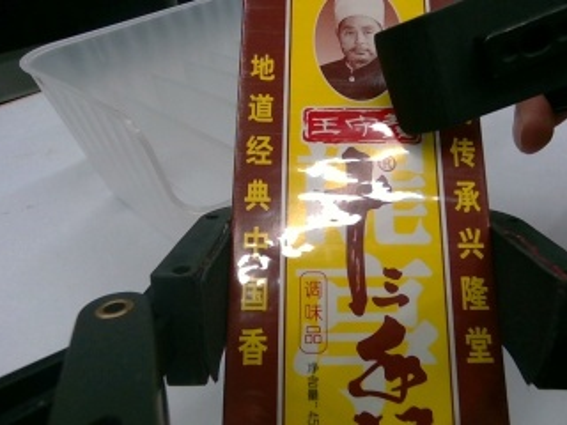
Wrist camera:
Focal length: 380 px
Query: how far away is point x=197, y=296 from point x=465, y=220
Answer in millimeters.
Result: The distance is about 54 mm.
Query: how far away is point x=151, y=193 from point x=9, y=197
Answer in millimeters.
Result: The distance is about 157 mm.
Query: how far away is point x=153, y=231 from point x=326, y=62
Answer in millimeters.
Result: The distance is about 183 mm.
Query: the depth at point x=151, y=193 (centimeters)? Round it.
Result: Roughly 19 cm.
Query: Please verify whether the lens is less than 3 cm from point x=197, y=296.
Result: no
